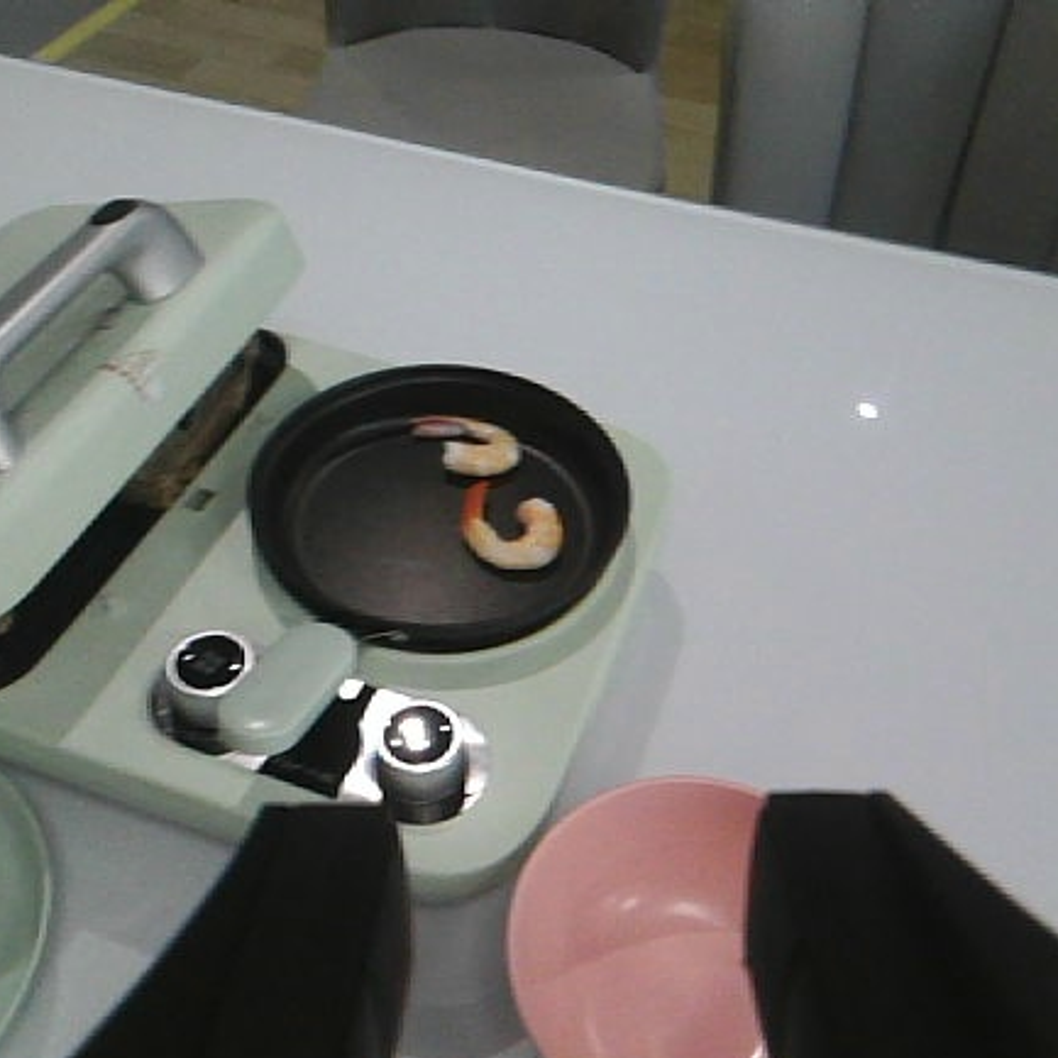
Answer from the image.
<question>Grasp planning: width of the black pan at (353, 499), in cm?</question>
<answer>The black pan at (353, 499): about 16.1 centimetres.</answer>
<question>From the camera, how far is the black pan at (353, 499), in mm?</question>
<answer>542 millimetres from the camera.</answer>
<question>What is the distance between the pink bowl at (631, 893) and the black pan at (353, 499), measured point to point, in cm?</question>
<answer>The distance is about 21.5 centimetres.</answer>
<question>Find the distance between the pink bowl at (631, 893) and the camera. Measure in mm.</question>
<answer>That's 444 millimetres.</answer>
